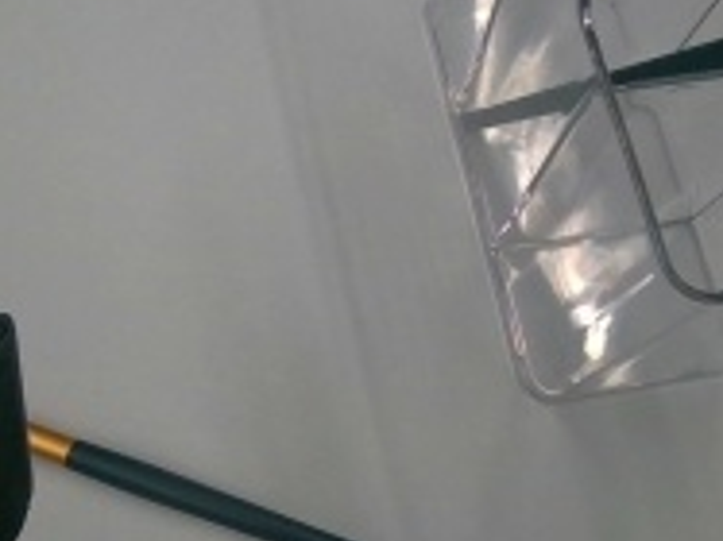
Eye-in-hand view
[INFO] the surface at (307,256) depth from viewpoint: 22.5 cm
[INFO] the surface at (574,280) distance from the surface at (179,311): 10.1 cm
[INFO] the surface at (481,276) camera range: 22.8 cm
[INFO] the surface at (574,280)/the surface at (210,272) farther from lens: the surface at (210,272)
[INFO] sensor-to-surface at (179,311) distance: 21.6 cm
